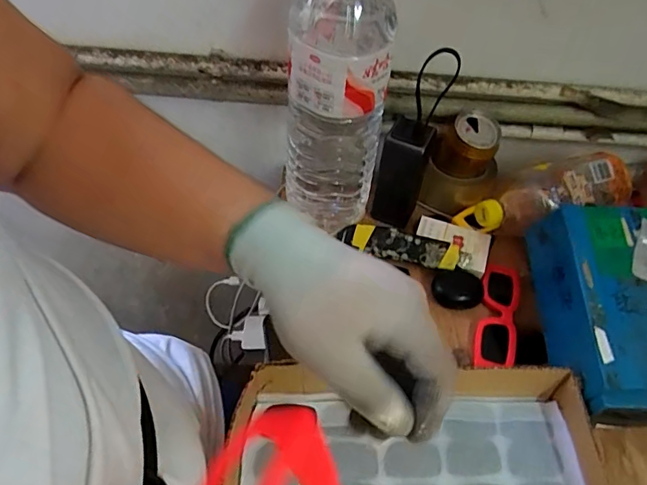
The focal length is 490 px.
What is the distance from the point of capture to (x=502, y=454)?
0.434 metres

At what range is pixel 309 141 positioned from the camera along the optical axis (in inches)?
20.94

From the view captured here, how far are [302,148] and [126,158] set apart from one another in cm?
26.8

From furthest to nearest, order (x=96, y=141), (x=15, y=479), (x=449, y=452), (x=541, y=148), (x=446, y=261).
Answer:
(x=541, y=148)
(x=446, y=261)
(x=449, y=452)
(x=96, y=141)
(x=15, y=479)

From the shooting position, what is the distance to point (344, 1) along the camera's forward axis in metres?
0.446

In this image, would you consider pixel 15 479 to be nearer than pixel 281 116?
Yes

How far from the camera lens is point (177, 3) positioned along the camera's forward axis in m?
0.539

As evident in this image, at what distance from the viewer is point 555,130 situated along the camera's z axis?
655mm

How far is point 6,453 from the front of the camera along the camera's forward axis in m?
0.218

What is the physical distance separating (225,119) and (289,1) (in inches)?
7.14

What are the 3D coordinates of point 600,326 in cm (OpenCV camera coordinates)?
(24.4, 7.4, 42.3)

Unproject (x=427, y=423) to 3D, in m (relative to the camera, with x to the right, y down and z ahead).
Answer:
(0.054, 0.095, 0.255)

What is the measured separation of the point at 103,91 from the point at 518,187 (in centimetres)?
51.9

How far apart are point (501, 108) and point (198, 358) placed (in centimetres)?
47.8

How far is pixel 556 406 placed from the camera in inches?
18.18

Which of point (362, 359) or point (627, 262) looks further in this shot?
point (627, 262)

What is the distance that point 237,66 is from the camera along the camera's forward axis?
1.920ft

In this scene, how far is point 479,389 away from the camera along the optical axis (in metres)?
0.447

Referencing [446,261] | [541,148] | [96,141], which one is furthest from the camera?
[541,148]

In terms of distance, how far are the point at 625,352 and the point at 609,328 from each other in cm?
2.3

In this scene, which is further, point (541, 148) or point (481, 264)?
point (541, 148)

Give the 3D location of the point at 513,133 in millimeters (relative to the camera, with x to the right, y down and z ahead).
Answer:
(260, -149, 662)

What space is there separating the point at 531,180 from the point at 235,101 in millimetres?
392
